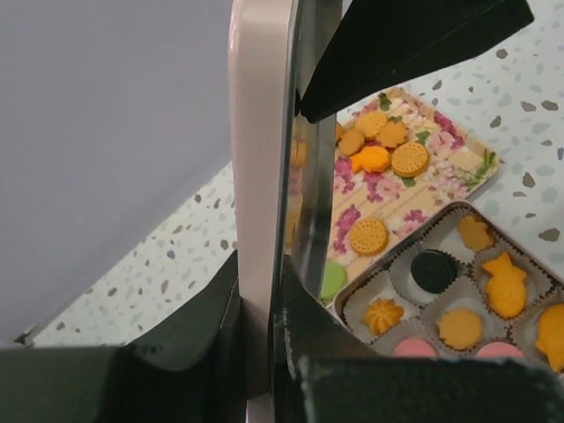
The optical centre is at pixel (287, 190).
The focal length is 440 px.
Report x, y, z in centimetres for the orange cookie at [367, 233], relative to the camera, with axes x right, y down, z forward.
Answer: (9.7, 5.3, 52.4)
